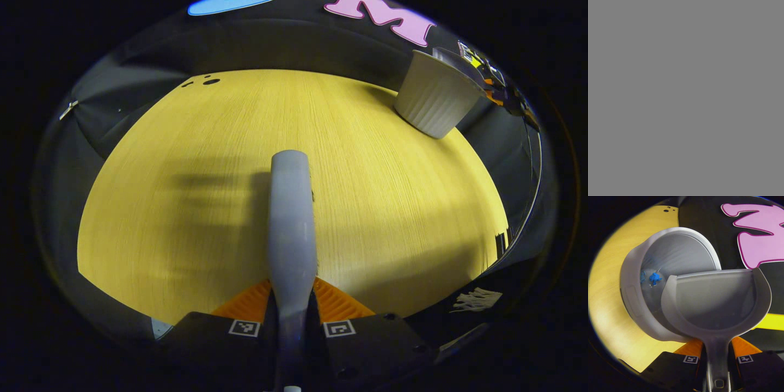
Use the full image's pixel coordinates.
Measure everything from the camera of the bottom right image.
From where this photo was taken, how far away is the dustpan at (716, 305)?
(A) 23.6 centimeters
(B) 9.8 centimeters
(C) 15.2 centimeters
(C) 15.2 centimeters

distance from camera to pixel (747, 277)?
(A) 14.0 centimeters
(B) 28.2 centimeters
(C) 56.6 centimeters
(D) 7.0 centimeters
(A) 14.0 centimeters

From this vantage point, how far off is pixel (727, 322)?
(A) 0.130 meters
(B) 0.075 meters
(A) 0.130 meters

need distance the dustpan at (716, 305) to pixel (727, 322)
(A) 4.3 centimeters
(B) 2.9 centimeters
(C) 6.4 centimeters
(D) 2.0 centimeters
(A) 4.3 centimeters

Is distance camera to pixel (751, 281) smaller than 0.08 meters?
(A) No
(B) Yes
(A) No

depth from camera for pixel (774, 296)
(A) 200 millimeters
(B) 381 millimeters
(A) 200 millimeters

